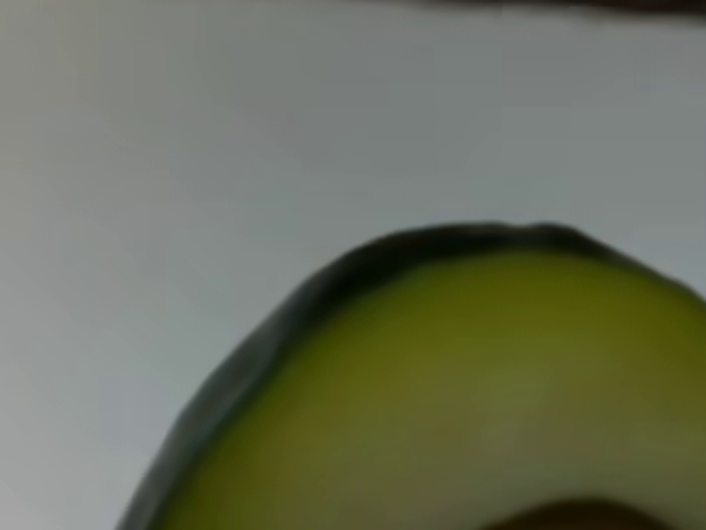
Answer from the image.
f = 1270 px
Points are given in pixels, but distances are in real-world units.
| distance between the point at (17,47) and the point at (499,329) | 6.9 in. |
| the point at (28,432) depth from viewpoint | 9.8 in. |
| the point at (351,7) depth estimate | 9.4 in. |
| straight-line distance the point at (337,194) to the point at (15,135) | 2.3 in. |
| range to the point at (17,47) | 9.3 in. |
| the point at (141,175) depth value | 9.5 in. |
